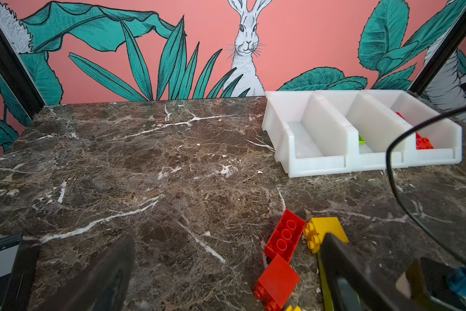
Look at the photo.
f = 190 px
The sideways direction that takes the gripper away from the long red studded plastic brick at (285, 239) is left.
The yellow brick at (319, 226) is out of line with the gripper, and to fix that it must be moved in the image to the left.
